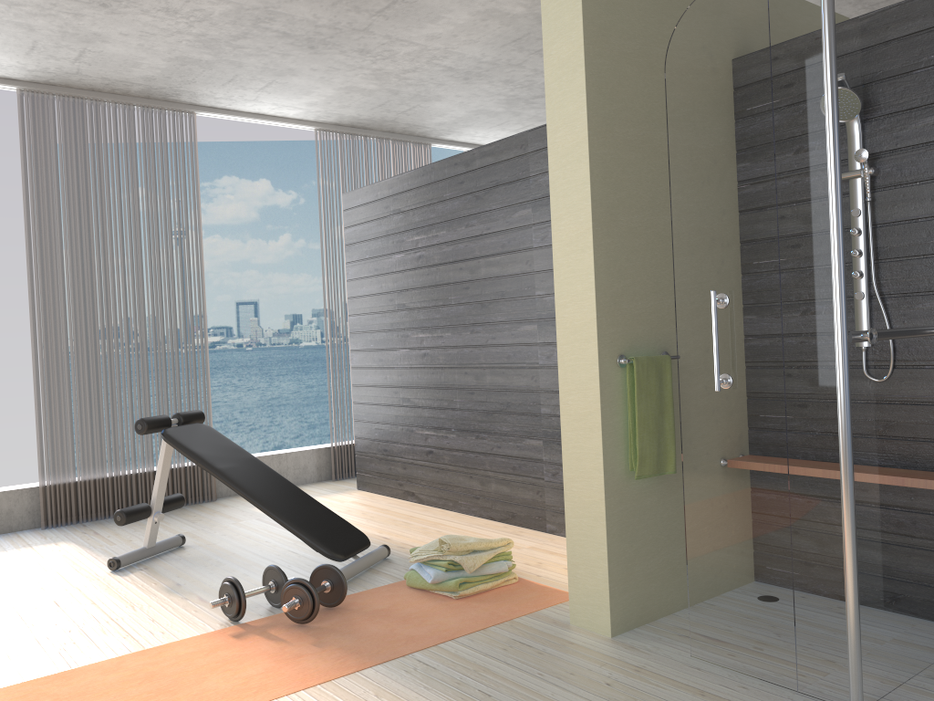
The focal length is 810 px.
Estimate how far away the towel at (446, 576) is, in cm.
352.1
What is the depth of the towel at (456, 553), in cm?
351.4
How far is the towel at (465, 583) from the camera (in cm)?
349.7
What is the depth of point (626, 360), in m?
2.887
